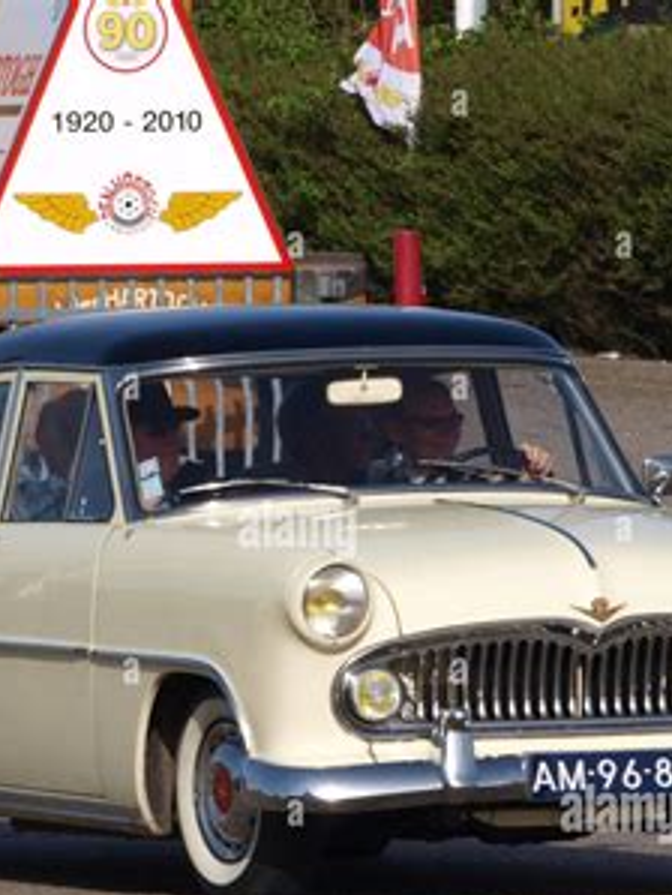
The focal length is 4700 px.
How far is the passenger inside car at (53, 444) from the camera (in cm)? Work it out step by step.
Edge pixels: (60, 384), (37, 521)
True span ≈ 38.7 cm
Span in pixels = √((60 - 37)² + (521 - 384)²) = 139 px
Depth = focal length × true span / span in pixels = 4700 × 38.7 / 139 = 1308.6 cm
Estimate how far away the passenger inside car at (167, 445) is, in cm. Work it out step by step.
Edge pixels: (142, 382), (161, 507)
True span ≈ 34.3 cm
Span in pixels = √((161 - 142)² + (507 - 382)²) = 126 px
Depth = focal length × true span / span in pixels = 4700 × 34.3 / 126 = 1279.4 cm
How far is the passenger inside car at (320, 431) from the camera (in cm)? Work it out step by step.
Edge pixels: (326, 378), (326, 483)
True span ≈ 28.5 cm
Span in pixels = 483 - 378 = 105 px
Depth = focal length × true span / span in pixels = 4700 × 28.5 / 105 = 1275.7 cm
